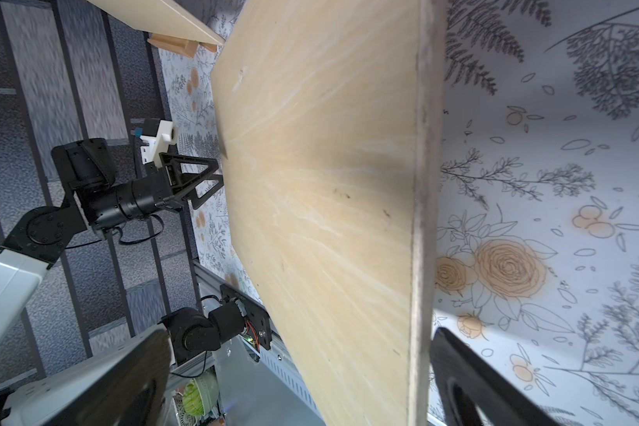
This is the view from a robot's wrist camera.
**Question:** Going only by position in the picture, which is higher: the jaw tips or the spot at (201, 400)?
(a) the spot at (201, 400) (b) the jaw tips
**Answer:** b

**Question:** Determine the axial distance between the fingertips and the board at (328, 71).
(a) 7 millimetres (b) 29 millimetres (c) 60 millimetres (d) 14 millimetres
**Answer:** c

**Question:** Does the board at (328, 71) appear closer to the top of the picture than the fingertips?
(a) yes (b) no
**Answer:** a

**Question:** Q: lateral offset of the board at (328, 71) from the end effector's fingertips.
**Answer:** Right 12 millimetres.

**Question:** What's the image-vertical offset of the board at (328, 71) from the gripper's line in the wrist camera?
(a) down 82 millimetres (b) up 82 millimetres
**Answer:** b

